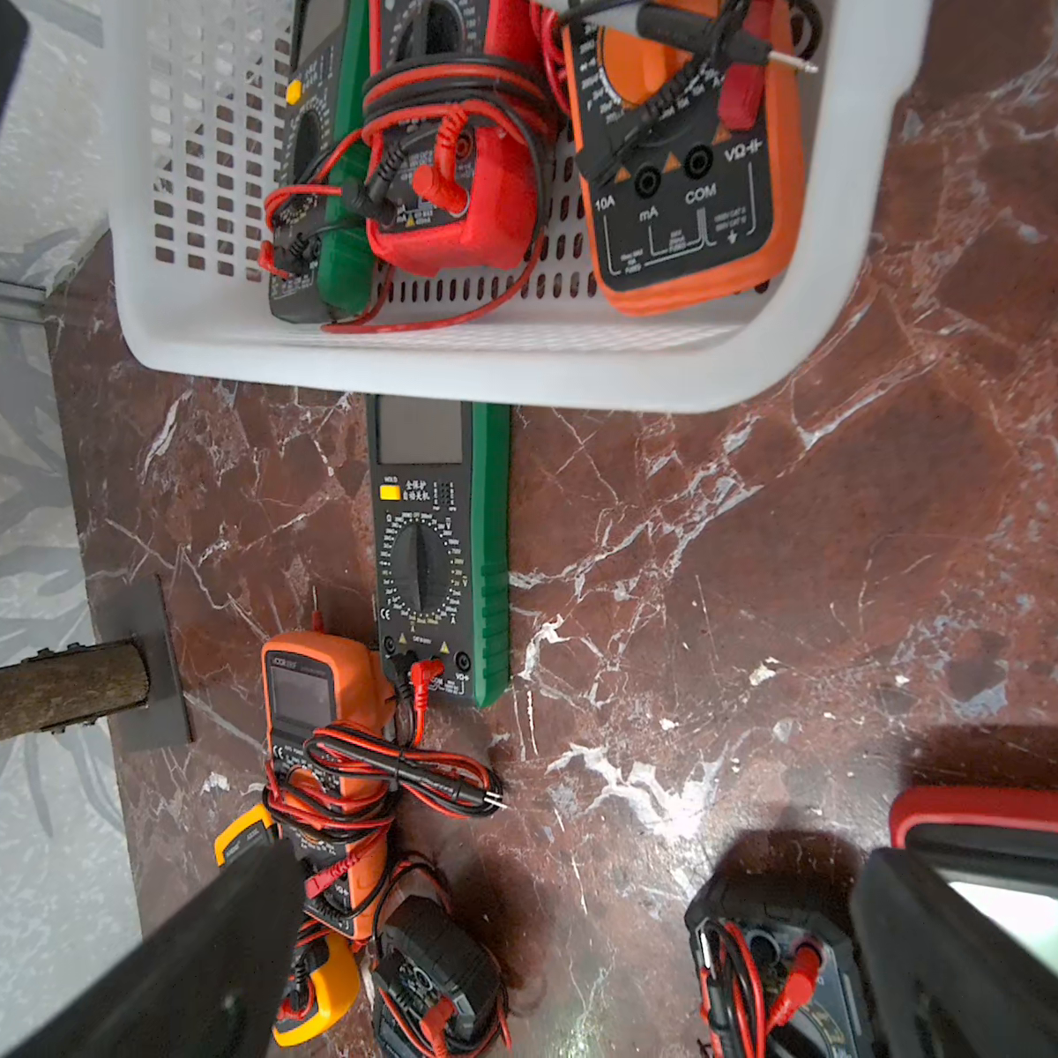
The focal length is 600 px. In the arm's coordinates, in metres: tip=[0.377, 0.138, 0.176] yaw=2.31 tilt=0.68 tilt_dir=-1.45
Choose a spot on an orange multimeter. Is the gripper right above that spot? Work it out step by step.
Orange multimeter: at (325, 685)
Spot straight below the gripper: (810, 635)
Gap right in the picture ≈ -0.253 m
Gap up in the picture ≈ -0.055 m
Picture right, in the arm's axes = (cos(yaw), sin(yaw)) = (cos(2.31), sin(2.31)) = (-0.674, 0.739)
Picture up, in the arm's axes = (-sin(yaw), cos(yaw)) = (-0.739, -0.674)
Move = gap right × picture right + gap up × picture up = -0.253 × (-0.674, 0.739) + (-0.055) × (-0.739, -0.674) = (0.211, -0.150) m
New position = tip + move = (0.377, 0.138) + (0.211, -0.150) = (0.588, -0.012) m
Distance to move = √(0.211² + (-0.150)²) = 0.259 m
Lined up (within 0.02 m)? 0.259 ≥ 0.02, so no
